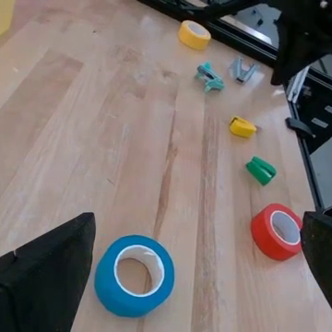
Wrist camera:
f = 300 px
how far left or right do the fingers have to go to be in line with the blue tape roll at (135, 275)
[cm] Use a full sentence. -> The sideways correction needed to align the end effector with the blue tape roll at (135, 275) is 4 cm left.
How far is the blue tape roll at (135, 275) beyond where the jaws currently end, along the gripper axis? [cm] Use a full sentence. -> For the fingertips to be even with the blue tape roll at (135, 275), the arm must advance 11 cm.
